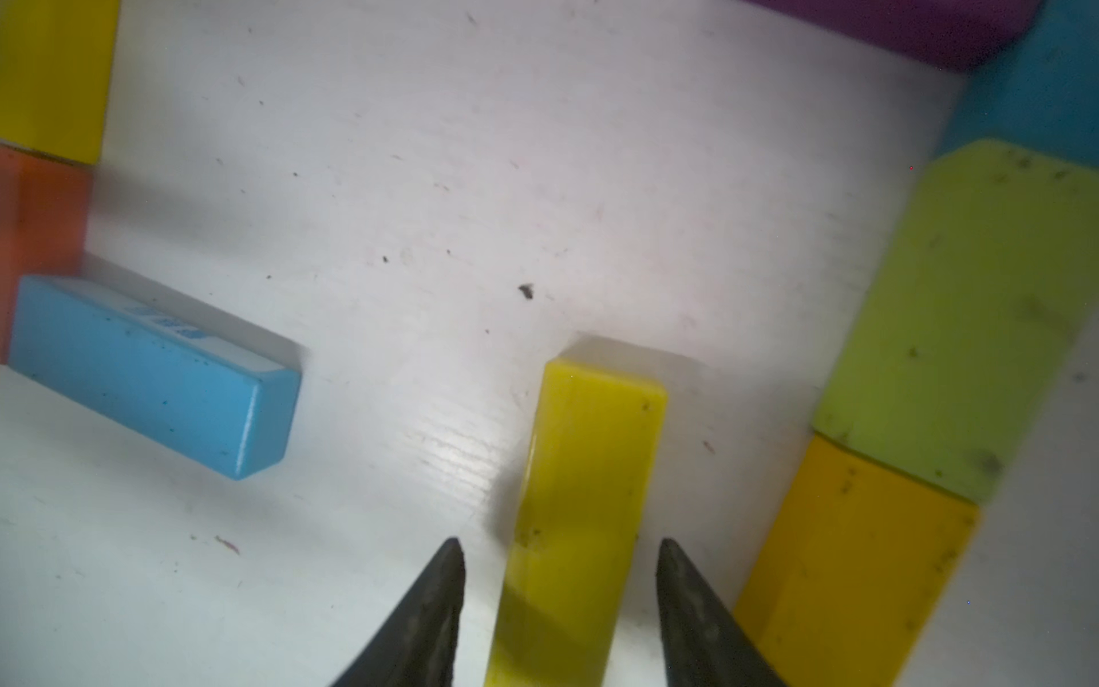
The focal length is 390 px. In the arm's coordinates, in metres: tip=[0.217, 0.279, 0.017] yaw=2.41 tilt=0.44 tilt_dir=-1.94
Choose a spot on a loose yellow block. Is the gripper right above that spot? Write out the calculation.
Loose yellow block: pixel (588, 475)
Where the gripper would land: (554, 559)
Offset right in the image ≈ 0.008 m
Offset up in the image ≈ 0.021 m
Image right, in the arm's axes = (cos(yaw), sin(yaw)) = (cos(2.41), sin(2.41)) = (-0.744, 0.668)
Image up, in the arm's axes = (-sin(yaw), cos(yaw)) = (-0.668, -0.744)
Move = offset right × image right + offset up × image up = 0.008 × (-0.744, 0.668) + 0.021 × (-0.668, -0.744) = (-0.020, -0.010) m
New position = tip + move = (0.217, 0.279) + (-0.020, -0.010) = (0.197, 0.269) m
Length of the move = √((-0.020)² + (-0.010)²) = 0.022 m
Lined up (within 0.02 m)? 0.022 ≥ 0.02, so no
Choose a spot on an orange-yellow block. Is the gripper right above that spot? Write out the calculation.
Orange-yellow block: pixel (850, 565)
Where the gripper would land: (554, 559)
Offset right in the image ≈ 0.065 m
Offset up in the image ≈ 0.007 m
Image right, in the arm's axes = (cos(yaw), sin(yaw)) = (cos(2.41), sin(2.41)) = (-0.744, 0.668)
Image up, in the arm's axes = (-sin(yaw), cos(yaw)) = (-0.668, -0.744)
Move = offset right × image right + offset up × image up = 0.065 × (-0.744, 0.668) + 0.007 × (-0.668, -0.744) = (-0.053, 0.038) m
New position = tip + move = (0.217, 0.279) + (-0.053, 0.038) = (0.164, 0.317) m
Length of the move = √((-0.053)² + 0.038²) = 0.065 m
Lined up (within 0.02 m)? 0.065 ≥ 0.02, so no
